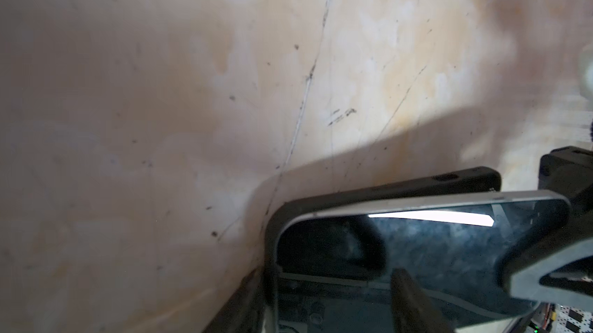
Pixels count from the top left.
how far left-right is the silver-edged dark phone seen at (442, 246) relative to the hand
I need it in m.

Right: 0.053 meters

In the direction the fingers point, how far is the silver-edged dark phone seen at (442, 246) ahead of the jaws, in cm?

1.5 centimeters

